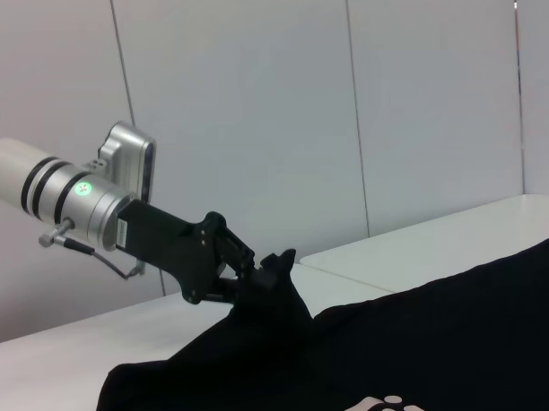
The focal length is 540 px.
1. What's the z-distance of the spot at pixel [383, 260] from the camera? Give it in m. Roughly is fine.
0.83 m
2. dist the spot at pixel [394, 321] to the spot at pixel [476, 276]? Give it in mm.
173 mm
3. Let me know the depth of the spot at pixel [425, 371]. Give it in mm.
473 mm
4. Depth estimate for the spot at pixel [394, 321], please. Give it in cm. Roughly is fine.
59 cm
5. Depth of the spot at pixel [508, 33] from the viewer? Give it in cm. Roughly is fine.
108 cm
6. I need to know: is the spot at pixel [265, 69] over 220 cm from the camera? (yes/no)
no
